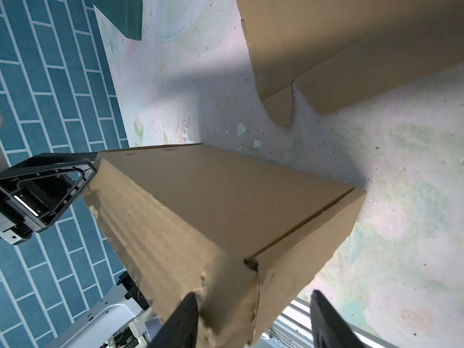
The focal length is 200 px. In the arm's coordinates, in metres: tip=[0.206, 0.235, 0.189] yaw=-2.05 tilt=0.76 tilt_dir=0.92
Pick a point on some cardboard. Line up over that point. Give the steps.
Cardboard: pixel (350, 48)
Where the gripper would land: (250, 301)
Offset right in the picture ≈ -0.030 m (measured in the arm's xy plane; from this camera angle, the point appears right of the landing spot)
Offset up in the picture ≈ 0.129 m
Picture right, in the arm's axes = (cos(yaw), sin(yaw)) = (cos(-2.05), sin(-2.05)) = (-0.461, -0.887)
Picture up, in the arm's axes = (-sin(yaw), cos(yaw)) = (0.887, -0.461)
Move = offset right * picture right + offset up * picture up = -0.030 * (-0.461, -0.887) + 0.129 * (0.887, -0.461) = (0.128, -0.033) m
Goal = tip + move = (0.206, 0.235) + (0.128, -0.033) = (0.334, 0.202) m
Distance to move = sqrt(0.128^2 + (-0.033)^2) = 0.132 m
Lined up before moving (within 0.02 m)? 0.132 >= 0.02, so no
